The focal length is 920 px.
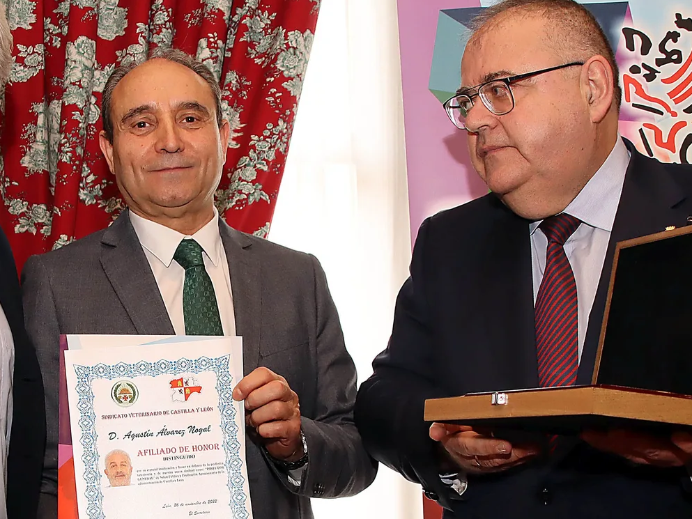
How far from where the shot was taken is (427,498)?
3113 mm

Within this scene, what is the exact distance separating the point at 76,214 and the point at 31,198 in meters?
0.17

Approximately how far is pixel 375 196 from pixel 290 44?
66 centimetres

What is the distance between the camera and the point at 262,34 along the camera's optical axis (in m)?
3.42

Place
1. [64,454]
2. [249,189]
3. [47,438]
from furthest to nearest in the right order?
[249,189] > [47,438] > [64,454]

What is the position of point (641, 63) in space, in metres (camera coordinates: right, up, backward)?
(0.97, 0.65, -3.20)

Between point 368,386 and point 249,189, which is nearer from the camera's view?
point 368,386

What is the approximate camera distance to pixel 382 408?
212 cm

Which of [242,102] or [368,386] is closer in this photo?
[368,386]

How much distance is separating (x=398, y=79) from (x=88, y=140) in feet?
3.99

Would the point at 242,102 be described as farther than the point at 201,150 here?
Yes

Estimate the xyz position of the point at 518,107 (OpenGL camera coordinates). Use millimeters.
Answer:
(387, 345, -2155)

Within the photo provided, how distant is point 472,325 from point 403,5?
149 cm

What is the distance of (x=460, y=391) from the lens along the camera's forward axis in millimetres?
2079

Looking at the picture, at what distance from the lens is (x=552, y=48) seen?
7.10 feet

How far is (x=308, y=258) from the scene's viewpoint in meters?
2.60

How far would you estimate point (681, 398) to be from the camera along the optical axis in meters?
1.46

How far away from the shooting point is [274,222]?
3.53 meters

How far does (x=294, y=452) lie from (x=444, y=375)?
1.28ft

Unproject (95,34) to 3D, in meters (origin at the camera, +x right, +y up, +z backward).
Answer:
(-0.91, 0.82, -3.29)

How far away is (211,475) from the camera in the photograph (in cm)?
191

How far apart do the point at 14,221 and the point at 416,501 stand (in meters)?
1.79

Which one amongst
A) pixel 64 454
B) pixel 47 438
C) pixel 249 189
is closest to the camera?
pixel 64 454
